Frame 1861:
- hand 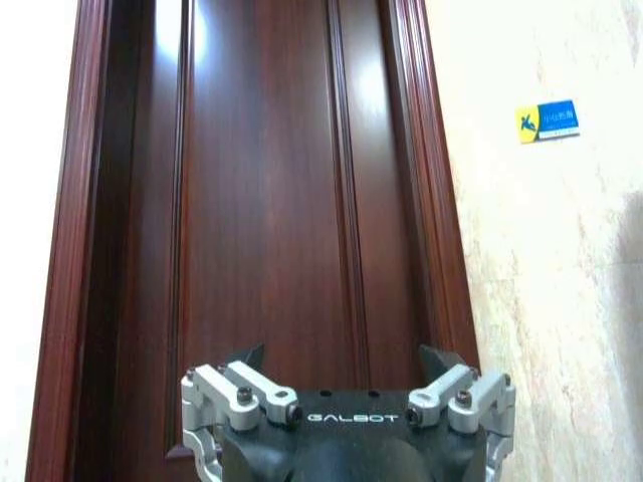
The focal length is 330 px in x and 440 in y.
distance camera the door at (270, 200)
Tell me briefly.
I'd say 78.5 centimetres.

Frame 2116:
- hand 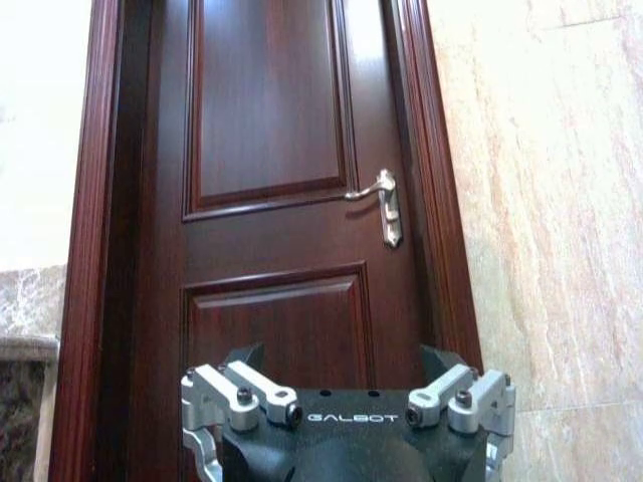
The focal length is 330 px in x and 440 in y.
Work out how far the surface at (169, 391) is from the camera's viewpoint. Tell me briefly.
Its depth is about 72.2 centimetres.

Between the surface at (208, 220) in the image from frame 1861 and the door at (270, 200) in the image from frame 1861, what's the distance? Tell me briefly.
Around 15.5 centimetres.

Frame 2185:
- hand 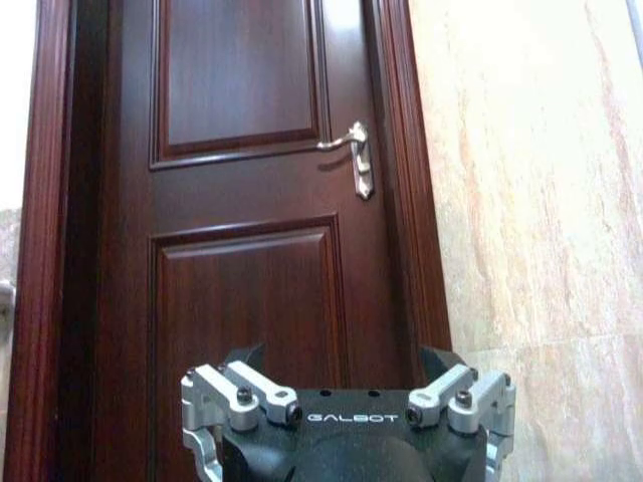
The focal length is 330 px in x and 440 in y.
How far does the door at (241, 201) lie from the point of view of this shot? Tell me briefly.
Roughly 76.2 centimetres from the viewpoint.

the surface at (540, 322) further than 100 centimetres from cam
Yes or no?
no

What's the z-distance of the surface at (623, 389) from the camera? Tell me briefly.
Around 59.6 centimetres.

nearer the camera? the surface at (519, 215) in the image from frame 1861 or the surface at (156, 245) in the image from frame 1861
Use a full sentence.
The surface at (519, 215) in the image from frame 1861 is closer.

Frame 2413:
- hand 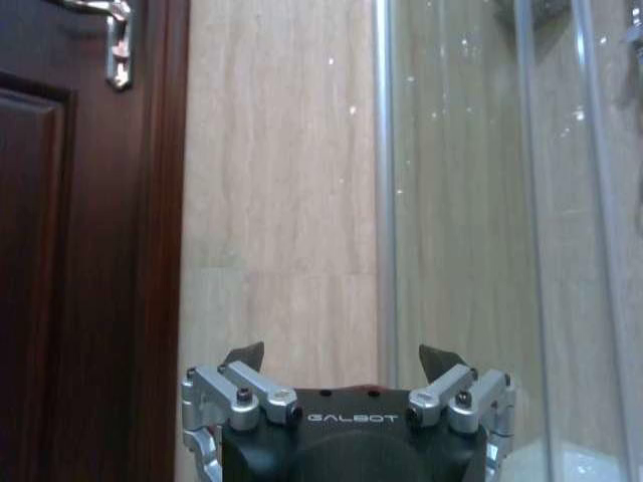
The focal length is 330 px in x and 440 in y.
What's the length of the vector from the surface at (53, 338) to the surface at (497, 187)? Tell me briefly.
I'd say 85.5 centimetres.

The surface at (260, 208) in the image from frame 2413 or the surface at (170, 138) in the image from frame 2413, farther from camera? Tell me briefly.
the surface at (260, 208) in the image from frame 2413

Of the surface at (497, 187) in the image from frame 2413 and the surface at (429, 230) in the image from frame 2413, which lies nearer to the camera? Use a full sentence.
The surface at (497, 187) in the image from frame 2413 sits closer.

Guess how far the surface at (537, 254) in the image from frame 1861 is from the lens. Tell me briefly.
Roughly 62.1 centimetres from the viewpoint.

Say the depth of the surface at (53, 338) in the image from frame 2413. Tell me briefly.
Somewhere near 58.0 centimetres.

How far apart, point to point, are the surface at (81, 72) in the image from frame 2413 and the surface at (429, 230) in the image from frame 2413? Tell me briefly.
Estimated: 77.1 centimetres.

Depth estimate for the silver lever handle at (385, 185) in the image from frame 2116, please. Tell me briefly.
Close to 77.3 centimetres.

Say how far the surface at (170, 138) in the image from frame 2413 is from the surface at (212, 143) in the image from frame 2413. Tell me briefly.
The distance is about 8.2 centimetres.

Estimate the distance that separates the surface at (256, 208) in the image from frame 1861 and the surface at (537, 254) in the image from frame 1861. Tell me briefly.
It comes to 59.6 centimetres.

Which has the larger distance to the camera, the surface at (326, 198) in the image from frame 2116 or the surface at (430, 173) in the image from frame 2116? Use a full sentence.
The surface at (326, 198) in the image from frame 2116 is deeper.

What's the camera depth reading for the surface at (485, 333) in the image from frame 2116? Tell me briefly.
It's about 60.8 centimetres away.

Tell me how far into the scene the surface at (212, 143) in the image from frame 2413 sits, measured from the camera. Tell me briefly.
Approximately 66.4 centimetres.

